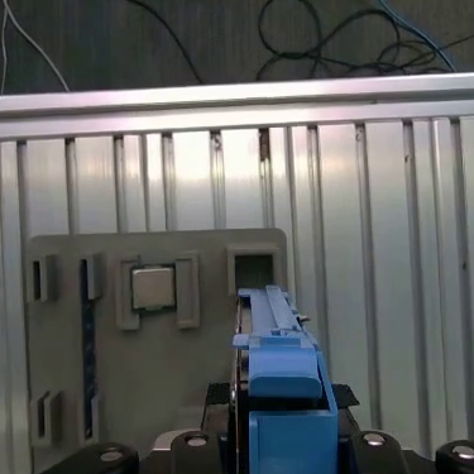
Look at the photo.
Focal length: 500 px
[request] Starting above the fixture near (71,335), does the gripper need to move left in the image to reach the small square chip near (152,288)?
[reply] no
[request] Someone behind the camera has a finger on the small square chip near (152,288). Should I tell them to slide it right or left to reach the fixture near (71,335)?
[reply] left
